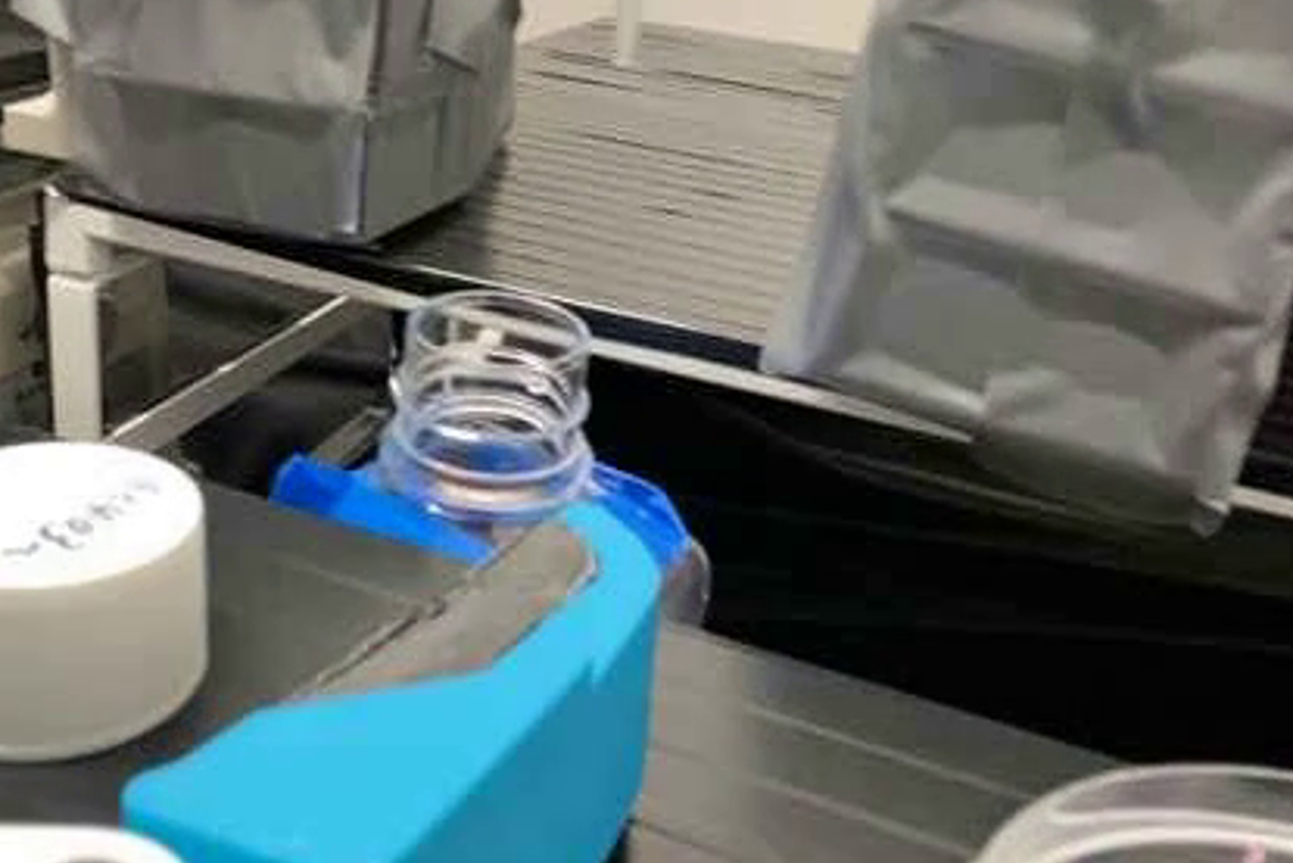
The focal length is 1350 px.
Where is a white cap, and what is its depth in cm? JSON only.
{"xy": [42, 565], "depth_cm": 16.5}
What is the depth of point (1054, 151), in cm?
25.9
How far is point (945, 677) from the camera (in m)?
0.490
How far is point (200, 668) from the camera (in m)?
0.190
